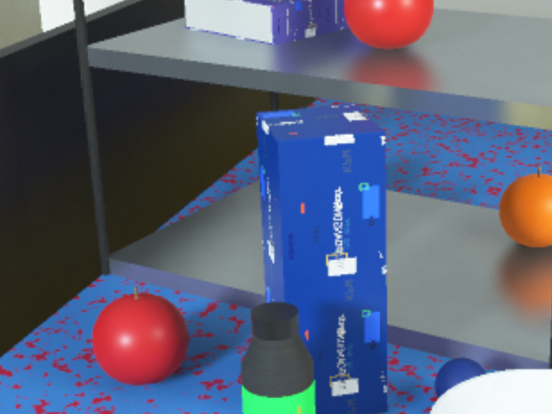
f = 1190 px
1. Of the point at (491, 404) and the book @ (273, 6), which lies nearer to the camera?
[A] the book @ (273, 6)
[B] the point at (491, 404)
B
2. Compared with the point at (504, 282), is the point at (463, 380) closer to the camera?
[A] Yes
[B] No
A
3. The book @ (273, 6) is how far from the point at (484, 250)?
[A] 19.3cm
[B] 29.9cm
B
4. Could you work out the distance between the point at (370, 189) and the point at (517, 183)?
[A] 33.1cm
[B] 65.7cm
A
